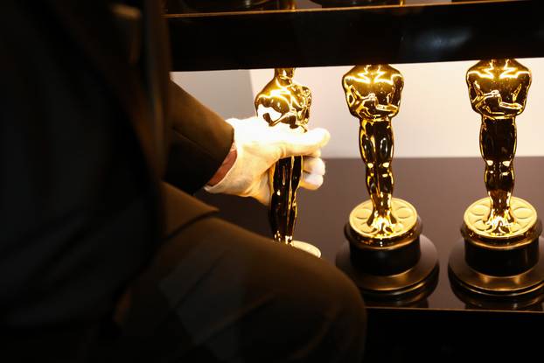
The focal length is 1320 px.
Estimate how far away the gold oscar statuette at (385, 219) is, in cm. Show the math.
Opposite edges: (388, 65), (387, 301)
Real size ≈ 29.2 cm
Size in the image = √((388 - 387)² + (301 - 65)²) = 236 px
Distance from the camera = focal length × real size / size in the image = 1320 × 29.2 / 236 = 163.3 cm
